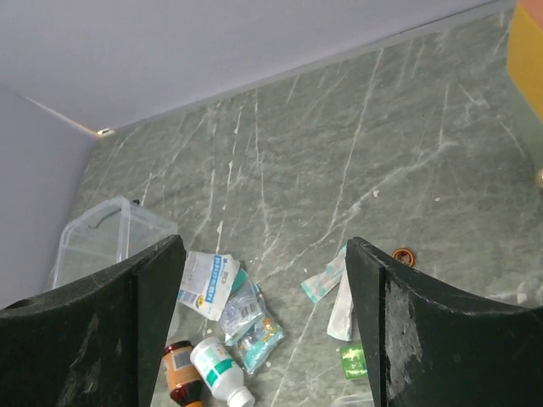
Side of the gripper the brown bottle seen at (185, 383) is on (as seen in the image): left
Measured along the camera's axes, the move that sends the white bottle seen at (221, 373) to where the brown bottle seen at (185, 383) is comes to 53 mm left, 27 mm down and 25 mm forward.
